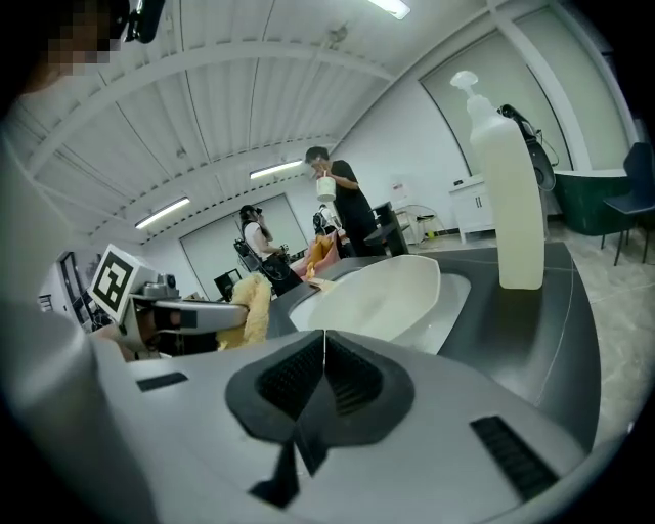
Seen from the camera, pixel (308, 134) lies at a depth of 9.8 ft.
Behind pixel (238, 326), at a greater camera distance, sits pixel (357, 170), by 10.9 ft.
The camera is separated from pixel (423, 262) by 1.0 ft.
The vector from pixel (357, 170) to pixel (425, 151) has a length of 5.6 ft.
The estimated distance from pixel (308, 134) to pixel (406, 154) is 7.2 ft.
The distance from the camera to pixel (406, 154) comes out to 7.9 ft.
The z-distance from the camera to pixel (425, 151) is 7.0 ft.
The scene depth at pixel (393, 136) is 8.0 ft.
